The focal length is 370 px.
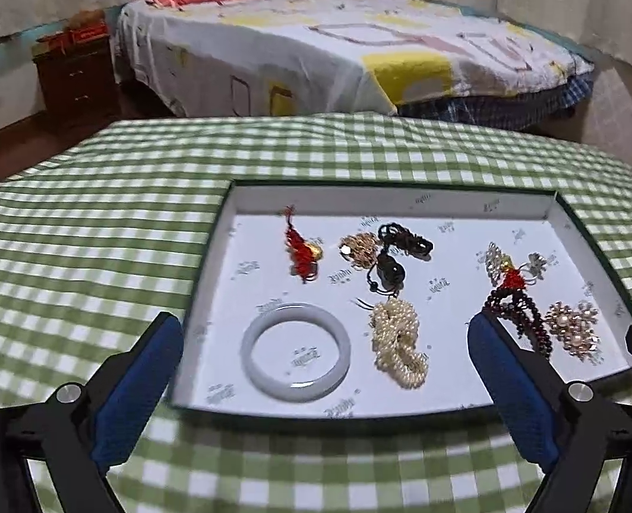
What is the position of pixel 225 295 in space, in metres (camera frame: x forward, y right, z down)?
(0.264, -0.067, 0.030)

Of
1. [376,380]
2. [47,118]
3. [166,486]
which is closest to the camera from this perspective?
[166,486]

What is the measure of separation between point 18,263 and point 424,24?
120.9cm

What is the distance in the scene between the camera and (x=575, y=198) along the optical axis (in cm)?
37.0

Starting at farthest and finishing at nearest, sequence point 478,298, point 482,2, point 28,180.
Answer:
1. point 482,2
2. point 28,180
3. point 478,298

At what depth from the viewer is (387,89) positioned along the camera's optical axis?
54.5 centimetres

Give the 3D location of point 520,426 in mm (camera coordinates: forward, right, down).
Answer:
(74, 50, 44)

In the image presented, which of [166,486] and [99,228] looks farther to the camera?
[99,228]

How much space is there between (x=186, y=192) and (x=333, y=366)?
241 millimetres

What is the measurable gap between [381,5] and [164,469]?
1731 mm

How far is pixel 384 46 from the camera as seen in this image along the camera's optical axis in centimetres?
62.2

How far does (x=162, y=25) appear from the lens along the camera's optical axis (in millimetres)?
1154

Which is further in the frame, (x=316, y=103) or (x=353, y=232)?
(x=316, y=103)

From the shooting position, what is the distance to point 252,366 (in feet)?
0.706

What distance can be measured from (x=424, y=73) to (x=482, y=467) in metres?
0.616

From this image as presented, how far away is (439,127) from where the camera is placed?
0.533 m

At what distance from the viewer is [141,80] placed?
1.532m

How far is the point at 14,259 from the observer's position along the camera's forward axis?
27.7 cm

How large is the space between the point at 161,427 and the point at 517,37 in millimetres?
1566

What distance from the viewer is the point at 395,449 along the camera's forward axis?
18.6 centimetres

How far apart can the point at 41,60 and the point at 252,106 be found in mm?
1514

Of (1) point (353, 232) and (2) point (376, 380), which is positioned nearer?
(2) point (376, 380)

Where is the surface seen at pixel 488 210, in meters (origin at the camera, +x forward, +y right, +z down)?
(0.332, 0.170, -0.043)
